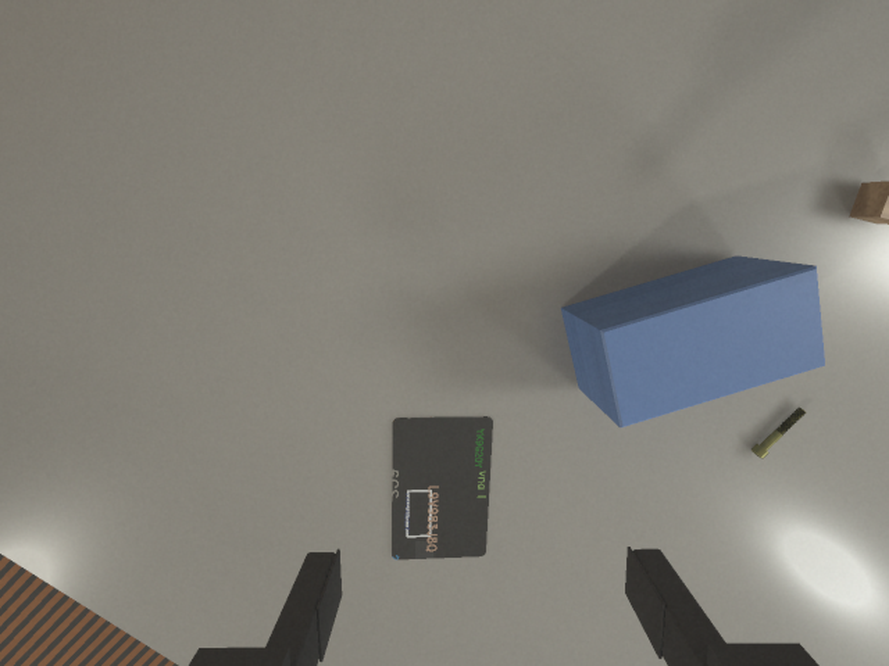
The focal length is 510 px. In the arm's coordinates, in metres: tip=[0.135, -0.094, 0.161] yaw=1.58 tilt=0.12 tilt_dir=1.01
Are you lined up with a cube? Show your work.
Cube: pixel (873, 203)
Spot straight below the gripper: (442, 407)
Offset right in the picture ~ 0.218 m
Offset up in the picture ~ 0.103 m
Picture right, in the arm's axes = (cos(yaw), sin(yaw)) = (cos(1.58), sin(1.58)) = (-0.009, 1.000)
Picture up, in the arm's axes = (-sin(yaw), cos(yaw)) = (-1.000, -0.009)
Move = offset right * picture right + offset up * picture up = 0.218 * (-0.009, 1.000) + 0.103 * (-1.000, -0.009) = (-0.105, 0.217) m
Target = tip + move = (0.135, -0.094) + (-0.105, 0.217) = (0.030, 0.123) m
Length of the move = sqrt((-0.105)**2 + 0.217**2) = 0.241 m
Lined up (within 0.02 m)? 0.241 >= 0.02, so no
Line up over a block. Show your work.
Block: pixel (695, 336)
Spot straight below the gripper: (442, 407)
Offset right in the picture ~ 0.104 m
Offset up in the picture ~ 0.049 m
Picture right, in the arm's axes = (cos(yaw), sin(yaw)) = (cos(1.58), sin(1.58)) = (-0.009, 1.000)
Picture up, in the arm's axes = (-sin(yaw), cos(yaw)) = (-1.000, -0.009)
Move = offset right * picture right + offset up * picture up = 0.104 * (-0.009, 1.000) + 0.049 * (-1.000, -0.009) = (-0.050, 0.104) m
Target = tip + move = (0.135, -0.094) + (-0.050, 0.104) = (0.085, 0.010) m
Length of the move = sqrt((-0.050)**2 + 0.104**2) = 0.115 m
Lined up before moving (within 0.02 m)? 0.115 >= 0.02, so no
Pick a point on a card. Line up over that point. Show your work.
Card: pixel (441, 486)
Spot straight below the gripper: (442, 407)
Offset right in the picture ~ -0.001 m
Offset up in the picture ~ -0.046 m
Picture right, in the arm's axes = (cos(yaw), sin(yaw)) = (cos(1.58), sin(1.58)) = (-0.009, 1.000)
Picture up, in the arm's axes = (-sin(yaw), cos(yaw)) = (-1.000, -0.009)
Move = offset right * picture right + offset up * picture up = -0.001 * (-0.009, 1.000) + (-0.046) * (-1.000, -0.009) = (0.046, -0.001) m
Target = tip + move = (0.135, -0.094) + (0.046, -0.001) = (0.181, -0.095) m
Length of the move = sqrt(0.046**2 + (-0.001)**2) = 0.046 m
Lined up before moving (within 0.02 m)? 0.046 >= 0.02, so no
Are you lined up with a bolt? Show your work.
Bolt: pixel (777, 433)
Spot straight below the gripper: (442, 407)
Offset right in the picture ~ 0.190 m
Offset up in the picture ~ -0.023 m
Picture right, in the arm's axes = (cos(yaw), sin(yaw)) = (cos(1.58), sin(1.58)) = (-0.009, 1.000)
Picture up, in the arm's axes = (-sin(yaw), cos(yaw)) = (-1.000, -0.009)
Move = offset right * picture right + offset up * picture up = 0.190 * (-0.009, 1.000) + (-0.023) * (-1.000, -0.009) = (0.021, 0.190) m
Target = tip + move = (0.135, -0.094) + (0.021, 0.190) = (0.156, 0.096) m
Length of the move = sqrt(0.021**2 + 0.190**2) = 0.191 m
Lined up (within 0.02 m)? 0.191 >= 0.02, so no
